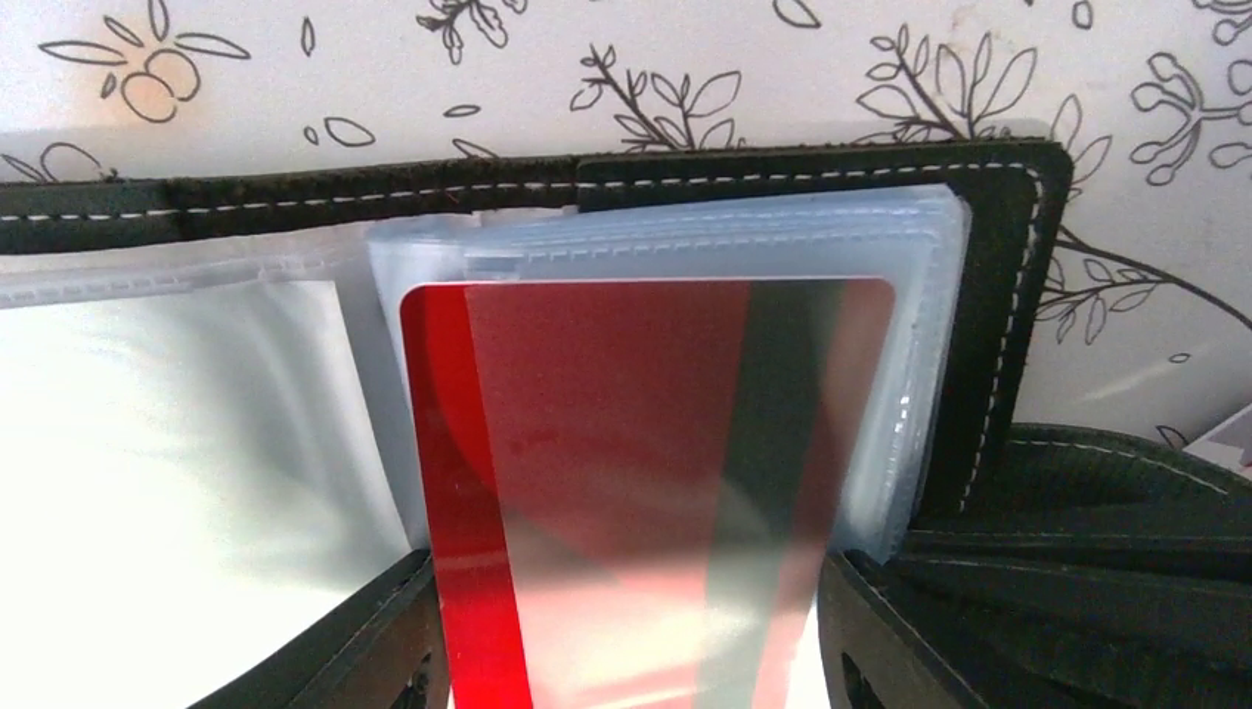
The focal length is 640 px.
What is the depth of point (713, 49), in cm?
6.8
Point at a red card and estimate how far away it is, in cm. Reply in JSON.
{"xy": [637, 409], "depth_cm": 7.5}
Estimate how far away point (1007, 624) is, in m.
0.075
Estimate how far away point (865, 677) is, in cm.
7.7
